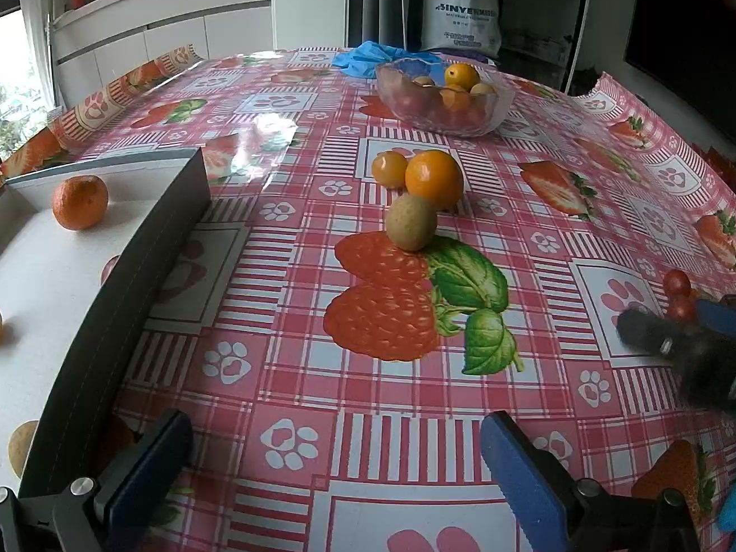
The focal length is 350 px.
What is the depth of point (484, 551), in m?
0.085
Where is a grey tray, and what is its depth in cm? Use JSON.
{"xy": [147, 244], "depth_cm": 13.0}
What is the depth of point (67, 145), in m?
0.261
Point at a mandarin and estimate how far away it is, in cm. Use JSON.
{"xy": [80, 202], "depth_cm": 15.8}
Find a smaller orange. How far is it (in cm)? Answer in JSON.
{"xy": [389, 170], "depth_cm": 18.6}
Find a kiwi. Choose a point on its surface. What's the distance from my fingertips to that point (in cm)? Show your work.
Where the fingertips would meet: pixel (334, 404), depth ≈ 13.1 cm
Kiwi: pixel (411, 222), depth ≈ 15.1 cm
Forward = object depth - fingertip depth = 15.1 - 13.1 = 2.0 cm
Right of the fingertips ≈ 3.5 cm
Down from the fingertips ≈ -7.6 cm
Total distance = sqrt(forward^2 + right^2 + down^2) = sqrt(2.0^2 + 3.5^2 + (-7.6)^2) = 8.6 cm
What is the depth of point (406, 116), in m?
0.244
